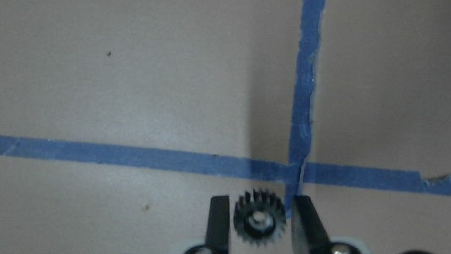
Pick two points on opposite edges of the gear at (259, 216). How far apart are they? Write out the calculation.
Physical span ≈ 2.2 cm
Opposite edges: (259, 191), (259, 244)
Apparent span = 244 - 191 = 53 px
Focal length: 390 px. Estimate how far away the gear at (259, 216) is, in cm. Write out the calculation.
Depth = focal length · physical span / apparent span = 390 · 2.2 / 53 = 16.2 cm
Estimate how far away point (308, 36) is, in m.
0.18
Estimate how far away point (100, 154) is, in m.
0.19
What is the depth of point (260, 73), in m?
0.18
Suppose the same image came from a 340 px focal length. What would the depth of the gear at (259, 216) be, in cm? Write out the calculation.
Depth = focal length · physical span / apparent span = 340 · 2.2 / 53 = 14.1 cm
